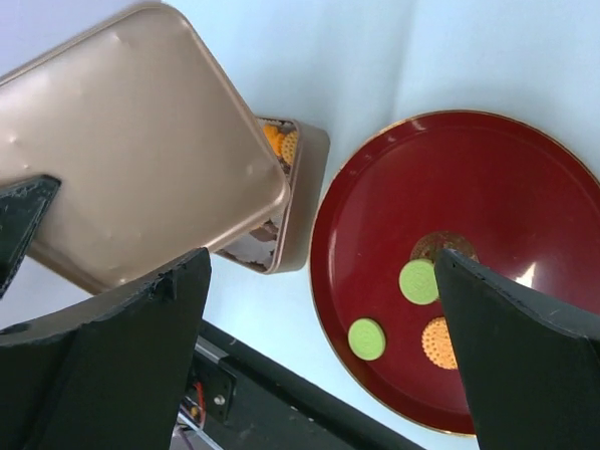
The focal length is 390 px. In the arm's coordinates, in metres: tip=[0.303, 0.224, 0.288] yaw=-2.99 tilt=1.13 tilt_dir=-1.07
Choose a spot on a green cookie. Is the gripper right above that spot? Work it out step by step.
Green cookie: at (417, 283)
Going straight down, the gripper lands at: (493, 258)
Offset right in the picture ≈ -0.072 m
Offset up in the picture ≈ -0.025 m
Picture right, in the arm's axes = (cos(yaw), sin(yaw)) = (cos(-2.99), sin(-2.99)) = (-0.989, -0.151)
Picture up, in the arm's axes = (-sin(yaw), cos(yaw)) = (0.151, -0.989)
Move = offset right × picture right + offset up × picture up = -0.072 × (-0.989, -0.151) + (-0.025) × (0.151, -0.989) = (0.067, 0.036) m
New position = tip + move = (0.303, 0.224) + (0.067, 0.036) = (0.370, 0.260) m
Distance to move = √(0.067² + 0.036²) = 0.076 m
Lined up (within 0.02 m)? 0.076 ≥ 0.02, so no
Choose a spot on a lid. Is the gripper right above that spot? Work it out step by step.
Lid: at (130, 114)
Going straight down, the gripper lands at: (493, 258)
Offset right in the picture ≈ -0.161 m
Offset up in the picture ≈ 0.095 m
Picture right, in the arm's axes = (cos(yaw), sin(yaw)) = (cos(-2.99), sin(-2.99)) = (-0.989, -0.151)
Picture up, in the arm's axes = (-sin(yaw), cos(yaw)) = (0.151, -0.989)
Move = offset right × picture right + offset up × picture up = -0.161 × (-0.989, -0.151) + 0.095 × (0.151, -0.989) = (0.174, -0.070) m
New position = tip + move = (0.303, 0.224) + (0.174, -0.070) = (0.477, 0.154) m
Distance to move = √(0.174² + (-0.070)²) = 0.188 m
Lined up (within 0.02 m)? 0.188 ≥ 0.02, so no
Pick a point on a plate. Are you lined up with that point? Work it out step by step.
Plate: at (476, 183)
Going straight down, the gripper lands at: (493, 258)
Offset right in the picture ≈ -0.010 m
Offset up in the picture ≈ 0.070 m
Picture right, in the arm's axes = (cos(yaw), sin(yaw)) = (cos(-2.99), sin(-2.99)) = (-0.989, -0.151)
Picture up, in the arm's axes = (-sin(yaw), cos(yaw)) = (0.151, -0.989)
Move = offset right × picture right + offset up × picture up = -0.010 × (-0.989, -0.151) + 0.070 × (0.151, -0.989) = (0.020, -0.068) m
New position = tip + move = (0.303, 0.224) + (0.020, -0.068) = (0.323, 0.156) m
Distance to move = √(0.020² + (-0.068)²) = 0.071 m
Lined up (within 0.02 m)? 0.071 ≥ 0.02, so no
